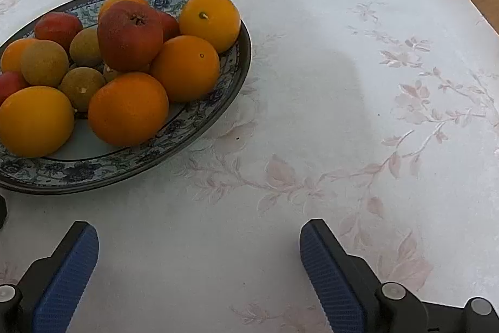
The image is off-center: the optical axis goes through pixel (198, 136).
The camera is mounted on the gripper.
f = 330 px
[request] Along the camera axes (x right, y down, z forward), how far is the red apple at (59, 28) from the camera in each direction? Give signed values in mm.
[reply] (-88, -68, 189)
